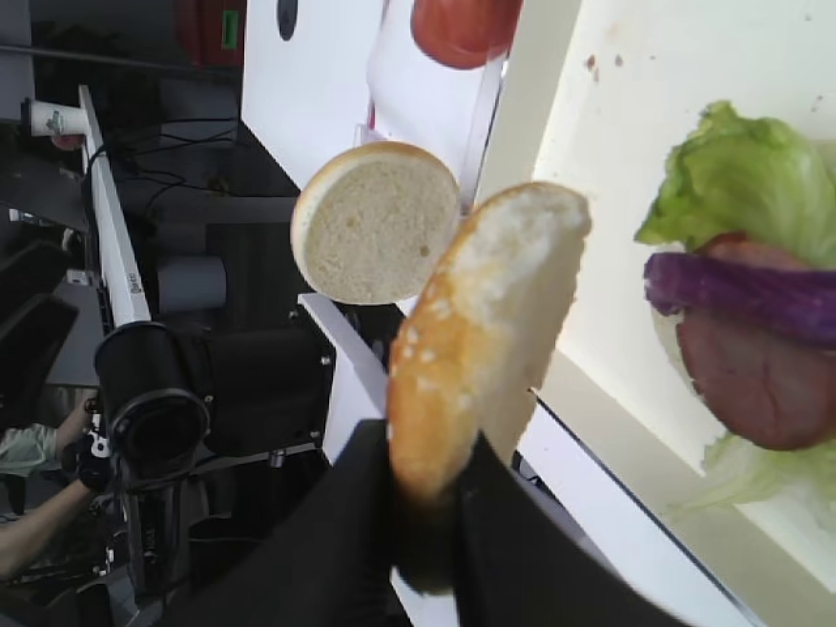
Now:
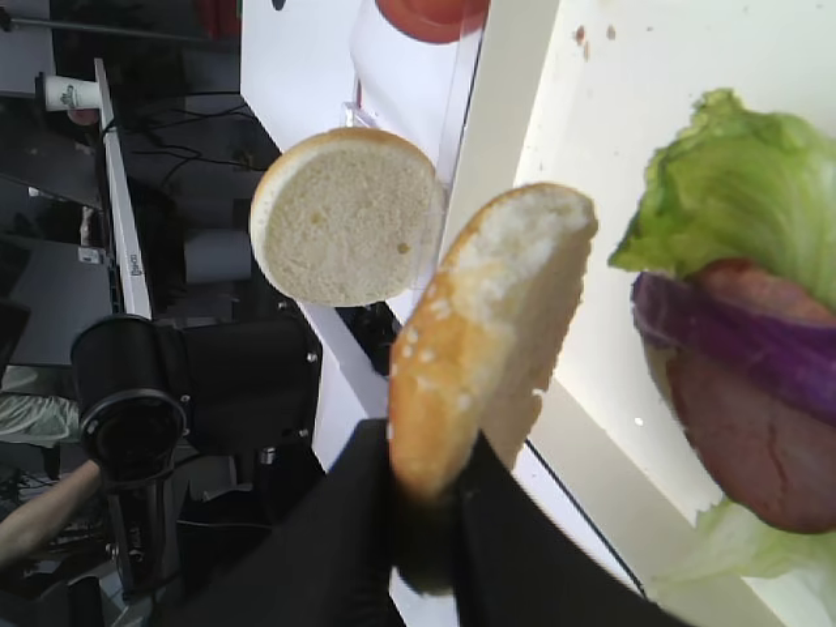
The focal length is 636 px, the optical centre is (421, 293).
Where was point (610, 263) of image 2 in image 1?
[636, 238]
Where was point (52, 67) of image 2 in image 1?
[33, 93]
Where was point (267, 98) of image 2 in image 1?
[271, 122]
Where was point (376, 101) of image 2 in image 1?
[392, 122]
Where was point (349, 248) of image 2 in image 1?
[378, 250]
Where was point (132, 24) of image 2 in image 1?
[111, 53]
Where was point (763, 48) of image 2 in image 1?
[747, 73]
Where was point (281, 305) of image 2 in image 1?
[292, 313]
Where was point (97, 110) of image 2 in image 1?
[82, 136]
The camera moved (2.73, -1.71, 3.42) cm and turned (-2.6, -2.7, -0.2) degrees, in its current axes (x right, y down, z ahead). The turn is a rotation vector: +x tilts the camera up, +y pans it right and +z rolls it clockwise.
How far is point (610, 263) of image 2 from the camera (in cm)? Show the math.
Match in image 1: (636, 238)
Lens distortion: small
Corrected for the turn = (636, 238) rotated by (2.6, 2.7, 0.2) degrees = (671, 208)
Disparity in x = 671 - 610 = 61 px
Pixels from centre = 671 - 421 = 250 px
Depth = (focal length * move right - pixels from centre * move ahead) / disparity = (636 * 2.73 - 250 * 3.42) / 61 = (1736.28 - 855) / 61 = 881.28 / 61 = 14.4 cm
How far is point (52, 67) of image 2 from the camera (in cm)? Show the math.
Match in image 1: (33, 93)
Lens distortion: small
Corrected for the turn = (33, 93) rotated by (2.6, 2.7, 0.2) degrees = (68, 65)
Disparity in x = 68 - 52 = 16 px
Pixels from centre = 68 - 421 = -353 px
Depth = (focal length * move right - pixels from centre * move ahead) / disparity = (636 * 2.73 - (-353) * 3.42) / 16 = (1736.28 - (-1207.26)) / 16 = 2943.54 / 16 = 184.0 cm
